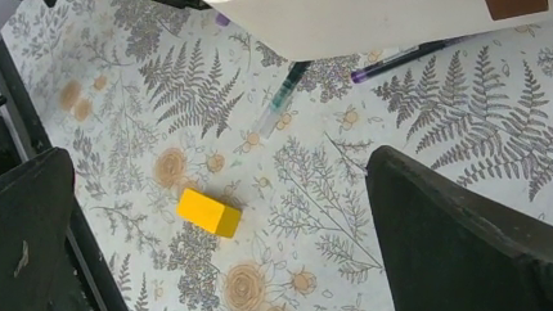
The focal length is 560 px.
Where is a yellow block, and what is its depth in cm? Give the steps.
Location: (199, 210)
Edges: (180, 201), (235, 226)
Size in the image = sqrt((235 - 180)^2 + (226 - 201)^2) = 60 px
Real size ≈ 5.4 cm
Distance = focal length * real size / size in the image = 560 * 5.4 / 60 = 50.4 cm
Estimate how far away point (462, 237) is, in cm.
8.9
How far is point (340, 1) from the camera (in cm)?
24.3
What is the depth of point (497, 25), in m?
0.247
